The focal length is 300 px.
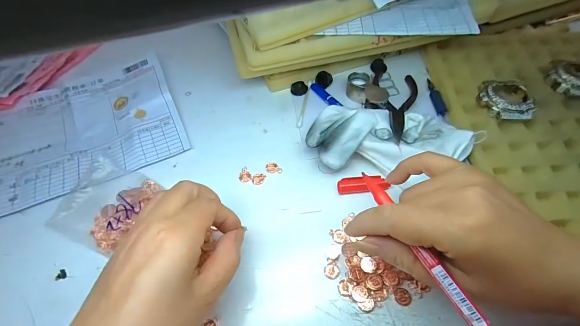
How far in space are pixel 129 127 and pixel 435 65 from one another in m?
0.340

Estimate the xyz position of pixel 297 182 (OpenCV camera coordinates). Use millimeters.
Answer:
(7, 18, 281)

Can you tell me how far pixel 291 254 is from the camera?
242 millimetres

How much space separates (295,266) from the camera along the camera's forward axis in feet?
0.777

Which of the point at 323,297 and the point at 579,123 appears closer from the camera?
the point at 323,297

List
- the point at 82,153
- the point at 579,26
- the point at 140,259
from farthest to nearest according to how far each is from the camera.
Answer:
1. the point at 579,26
2. the point at 82,153
3. the point at 140,259

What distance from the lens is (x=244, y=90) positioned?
34.8 centimetres

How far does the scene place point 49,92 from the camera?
0.337 meters

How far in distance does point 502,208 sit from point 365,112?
0.147 m

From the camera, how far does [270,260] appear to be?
238mm

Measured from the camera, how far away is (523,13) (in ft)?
1.191

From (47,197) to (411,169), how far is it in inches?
12.30

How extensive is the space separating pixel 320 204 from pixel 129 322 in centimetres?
16.7

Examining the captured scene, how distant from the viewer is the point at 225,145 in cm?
30.5

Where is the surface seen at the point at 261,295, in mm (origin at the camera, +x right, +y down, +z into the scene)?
(-21, 99, 226)

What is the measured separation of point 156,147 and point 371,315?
0.799 feet

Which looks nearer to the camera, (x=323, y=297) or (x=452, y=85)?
(x=323, y=297)

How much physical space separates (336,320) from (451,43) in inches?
12.96

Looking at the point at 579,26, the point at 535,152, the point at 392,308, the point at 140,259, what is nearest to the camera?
the point at 140,259

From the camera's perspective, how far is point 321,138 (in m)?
0.273

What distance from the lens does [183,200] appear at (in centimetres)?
19.6

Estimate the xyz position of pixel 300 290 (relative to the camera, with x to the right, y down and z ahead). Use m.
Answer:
(0.008, 0.097, 0.228)
